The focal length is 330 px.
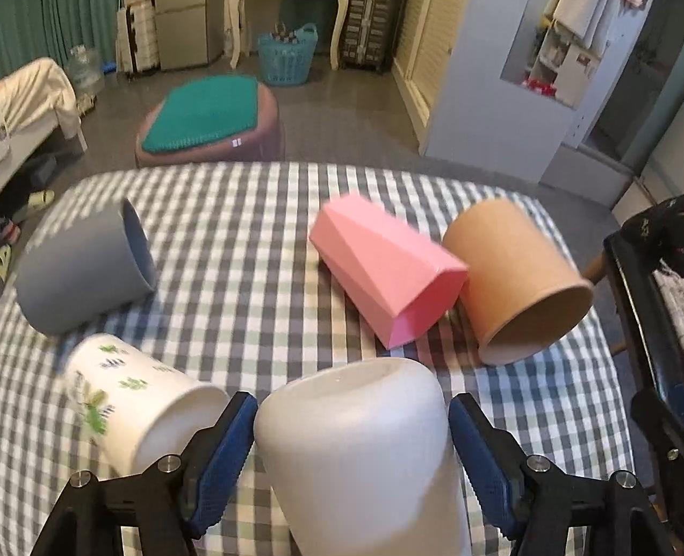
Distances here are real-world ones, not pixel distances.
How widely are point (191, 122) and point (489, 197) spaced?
45.3 cm

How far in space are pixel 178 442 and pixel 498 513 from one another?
131 millimetres

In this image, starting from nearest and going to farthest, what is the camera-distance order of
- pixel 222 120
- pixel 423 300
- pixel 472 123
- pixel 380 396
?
pixel 380 396, pixel 423 300, pixel 222 120, pixel 472 123

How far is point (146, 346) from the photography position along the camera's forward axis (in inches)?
7.57

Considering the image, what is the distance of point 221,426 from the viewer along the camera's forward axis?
0.088 metres

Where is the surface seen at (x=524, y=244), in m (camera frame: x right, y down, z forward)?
(0.107, -0.022, 0.173)

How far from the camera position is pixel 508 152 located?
48.78 inches

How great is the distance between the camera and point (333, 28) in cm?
185.6

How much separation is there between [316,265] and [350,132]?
4.328ft

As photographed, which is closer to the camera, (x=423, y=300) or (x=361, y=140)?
(x=423, y=300)

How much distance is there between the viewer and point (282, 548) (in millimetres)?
127

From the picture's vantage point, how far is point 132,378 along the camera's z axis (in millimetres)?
121

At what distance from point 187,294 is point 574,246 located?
4.666 feet

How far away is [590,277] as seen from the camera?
0.481 meters

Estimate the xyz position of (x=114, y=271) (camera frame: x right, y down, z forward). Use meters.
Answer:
(-0.140, -0.008, 0.170)

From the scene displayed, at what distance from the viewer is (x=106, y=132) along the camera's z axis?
1335 millimetres

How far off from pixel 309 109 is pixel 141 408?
5.431ft

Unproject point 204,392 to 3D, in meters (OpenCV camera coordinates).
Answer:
(-0.062, 0.050, 0.132)

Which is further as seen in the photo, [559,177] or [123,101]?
[123,101]

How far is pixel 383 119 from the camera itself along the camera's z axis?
1515 millimetres

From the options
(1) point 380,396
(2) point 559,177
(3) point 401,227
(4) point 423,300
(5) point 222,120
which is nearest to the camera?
(1) point 380,396

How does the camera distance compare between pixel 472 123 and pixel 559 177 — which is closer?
pixel 472 123

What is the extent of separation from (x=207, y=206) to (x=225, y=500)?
25.1 cm
